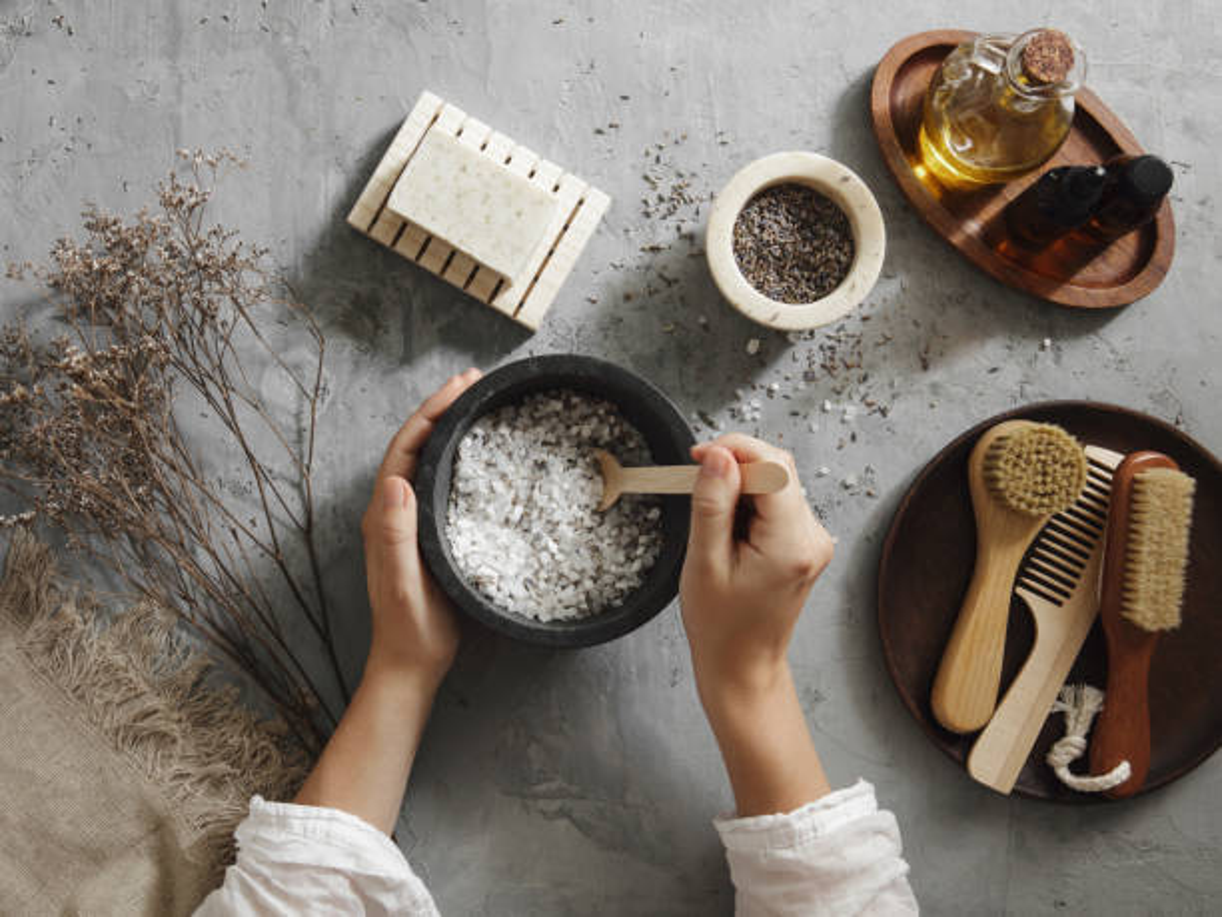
Comparing the wooden round tray @ (987, 206) and the wooden spoon @ (679, 478), the more distant object is the wooden round tray.
A string stretched from the white ceramic bowl @ (825, 186) to the wooden round tray @ (987, 206) would measure 11.0 cm.
The physical width of the wooden hair brush @ (1139, 604) comes out to 4.3 cm.
The black stone bowl @ (516, 388) lies at a distance from the wooden hair brush @ (1139, 604) of about 36.4 cm.
Judging from the image, the wooden hair brush @ (1139, 604) is about 19.4 cm long.
From the image, the width of the white ceramic bowl @ (825, 186) is estimated at 9.8 cm.
Along its longest axis, the wooden spoon @ (679, 478) measures 9.1 cm.
For the wooden round tray @ (987, 206), the width is 12.0 cm.
